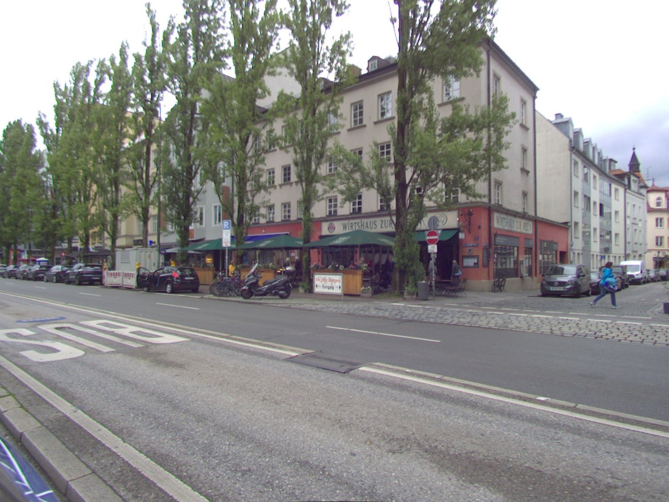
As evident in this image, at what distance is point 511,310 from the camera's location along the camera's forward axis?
44.1 feet

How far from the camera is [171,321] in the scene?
10.8 m

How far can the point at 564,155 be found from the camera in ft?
119

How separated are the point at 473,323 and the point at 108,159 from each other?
39.5 metres

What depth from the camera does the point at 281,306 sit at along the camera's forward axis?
52.4 ft

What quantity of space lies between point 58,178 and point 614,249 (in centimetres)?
6771

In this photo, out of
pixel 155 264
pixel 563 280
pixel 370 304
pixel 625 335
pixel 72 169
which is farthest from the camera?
pixel 72 169

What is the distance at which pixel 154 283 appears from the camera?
2361 centimetres

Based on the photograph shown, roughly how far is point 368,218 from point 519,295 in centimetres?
1032

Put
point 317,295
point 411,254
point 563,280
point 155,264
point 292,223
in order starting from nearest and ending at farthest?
point 411,254, point 317,295, point 563,280, point 155,264, point 292,223

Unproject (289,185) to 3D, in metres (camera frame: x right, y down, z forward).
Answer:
(-3.51, -4.96, 32.92)

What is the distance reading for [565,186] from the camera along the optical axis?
3626 cm

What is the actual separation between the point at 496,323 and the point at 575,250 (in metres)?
32.1

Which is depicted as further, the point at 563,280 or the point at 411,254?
the point at 563,280

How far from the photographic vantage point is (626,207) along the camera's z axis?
55.4 meters

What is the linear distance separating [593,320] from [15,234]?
80363 millimetres

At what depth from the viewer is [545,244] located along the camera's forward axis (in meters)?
29.1

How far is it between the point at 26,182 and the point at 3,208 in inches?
361

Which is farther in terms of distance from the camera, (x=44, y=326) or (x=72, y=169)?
(x=72, y=169)

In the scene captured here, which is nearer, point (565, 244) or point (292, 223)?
point (292, 223)

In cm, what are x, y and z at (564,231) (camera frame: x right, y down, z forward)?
(1969, -163, 3527)

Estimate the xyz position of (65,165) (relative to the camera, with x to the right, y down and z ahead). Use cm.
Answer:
(-2899, -894, 4547)

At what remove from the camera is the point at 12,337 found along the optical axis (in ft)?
25.5
